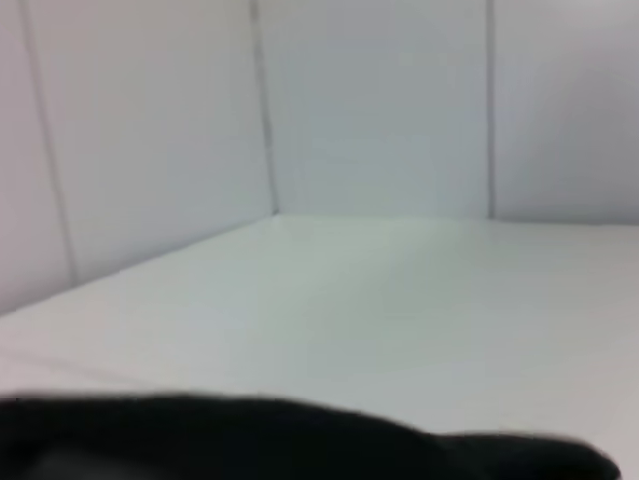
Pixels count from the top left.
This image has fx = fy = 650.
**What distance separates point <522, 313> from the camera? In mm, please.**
597 mm

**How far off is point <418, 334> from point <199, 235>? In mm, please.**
571 mm

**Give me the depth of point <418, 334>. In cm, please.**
57.8 cm

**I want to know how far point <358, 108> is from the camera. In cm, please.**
103.8 cm

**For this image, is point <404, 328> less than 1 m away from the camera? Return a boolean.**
True

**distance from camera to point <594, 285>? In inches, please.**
25.6 in

